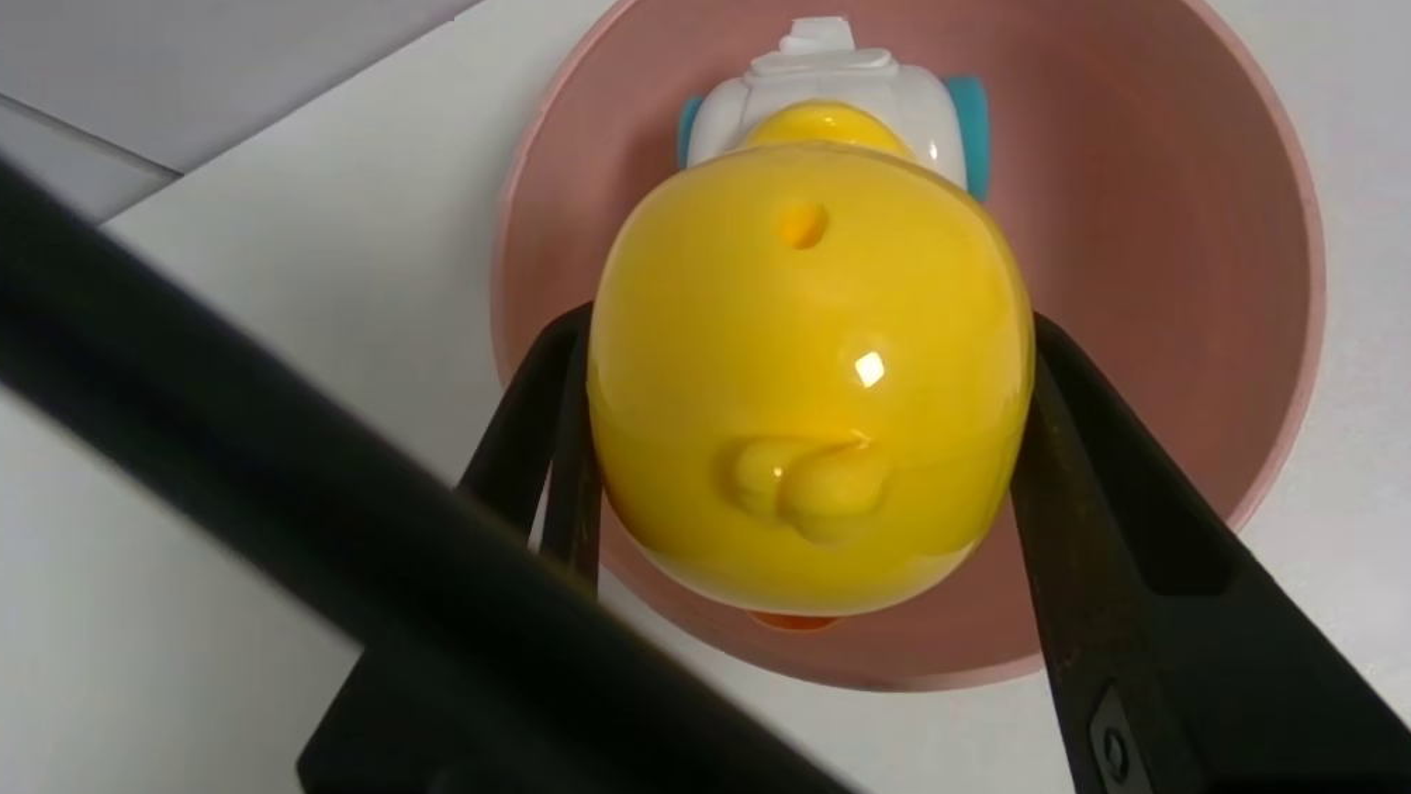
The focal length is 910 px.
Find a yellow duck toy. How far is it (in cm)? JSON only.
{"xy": [809, 349], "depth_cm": 9.2}
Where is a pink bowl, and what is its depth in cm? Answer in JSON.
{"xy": [1152, 204], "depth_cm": 18.5}
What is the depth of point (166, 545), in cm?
26.4
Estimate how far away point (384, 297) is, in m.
0.265
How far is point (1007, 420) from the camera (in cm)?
10.1
